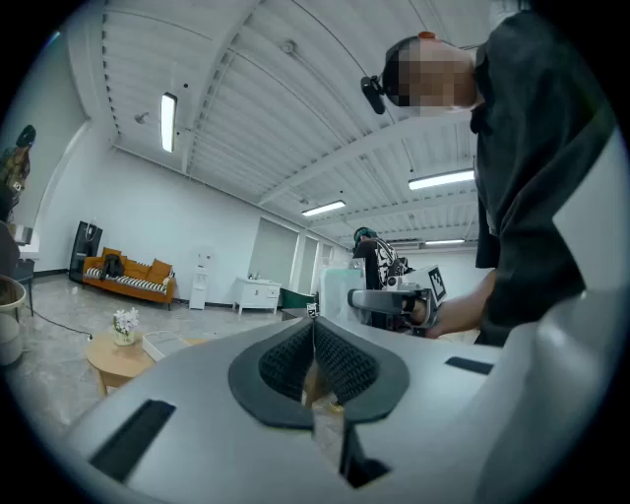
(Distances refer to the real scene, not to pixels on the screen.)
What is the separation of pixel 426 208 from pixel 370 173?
156.8 cm

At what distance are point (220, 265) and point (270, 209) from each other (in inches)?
79.71

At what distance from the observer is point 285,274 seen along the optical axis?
4.66 metres

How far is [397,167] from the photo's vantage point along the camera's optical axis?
2.10 m

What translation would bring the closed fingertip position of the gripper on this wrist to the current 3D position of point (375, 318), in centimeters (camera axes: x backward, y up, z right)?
(-9.6, -5.8, 8.7)

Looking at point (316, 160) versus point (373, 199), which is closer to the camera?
point (316, 160)

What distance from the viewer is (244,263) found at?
3.67 metres

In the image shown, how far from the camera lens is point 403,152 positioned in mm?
1776

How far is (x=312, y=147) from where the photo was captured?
6.641 ft

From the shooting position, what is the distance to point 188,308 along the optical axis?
7.613 feet

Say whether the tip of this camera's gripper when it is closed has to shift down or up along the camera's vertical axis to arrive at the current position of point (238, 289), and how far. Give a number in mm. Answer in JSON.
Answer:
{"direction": "down", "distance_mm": 1001}

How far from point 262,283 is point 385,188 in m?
3.51

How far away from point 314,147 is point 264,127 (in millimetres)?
794

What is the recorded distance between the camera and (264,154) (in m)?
2.25

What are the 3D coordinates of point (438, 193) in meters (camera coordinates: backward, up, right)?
(-2.417, 1.091, 2.554)

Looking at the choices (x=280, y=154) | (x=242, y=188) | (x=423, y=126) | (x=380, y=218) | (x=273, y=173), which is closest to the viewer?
(x=423, y=126)

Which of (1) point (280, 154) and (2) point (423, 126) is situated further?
(1) point (280, 154)

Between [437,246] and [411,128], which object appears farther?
[437,246]

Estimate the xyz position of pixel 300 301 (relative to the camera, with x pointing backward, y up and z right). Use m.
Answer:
(-3.907, -1.514, -0.360)

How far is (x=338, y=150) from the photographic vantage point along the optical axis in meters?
1.98

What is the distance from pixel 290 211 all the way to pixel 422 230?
4234mm

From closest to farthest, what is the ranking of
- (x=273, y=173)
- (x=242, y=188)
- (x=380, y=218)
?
1. (x=273, y=173)
2. (x=242, y=188)
3. (x=380, y=218)

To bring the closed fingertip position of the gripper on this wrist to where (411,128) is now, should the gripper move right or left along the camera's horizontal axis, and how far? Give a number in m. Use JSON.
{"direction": "right", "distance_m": 1.125}

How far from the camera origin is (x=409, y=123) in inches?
49.23

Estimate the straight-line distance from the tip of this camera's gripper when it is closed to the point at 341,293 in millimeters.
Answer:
81

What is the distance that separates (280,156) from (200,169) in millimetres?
2087

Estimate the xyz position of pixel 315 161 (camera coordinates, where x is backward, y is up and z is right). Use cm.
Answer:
(-233.3, 144.8, 2.8)
